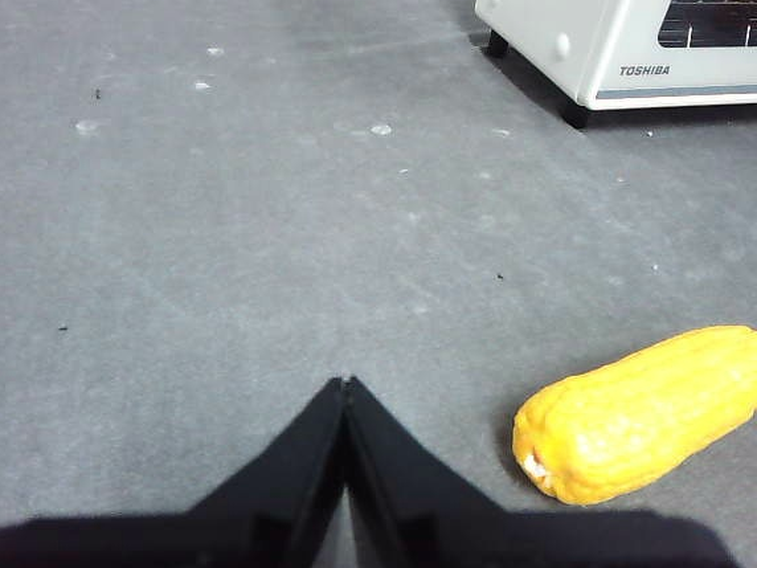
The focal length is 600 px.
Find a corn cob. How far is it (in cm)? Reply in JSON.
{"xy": [605, 430], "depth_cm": 20.5}
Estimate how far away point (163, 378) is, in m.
0.26
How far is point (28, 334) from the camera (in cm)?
27.0
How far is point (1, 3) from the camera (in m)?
0.58
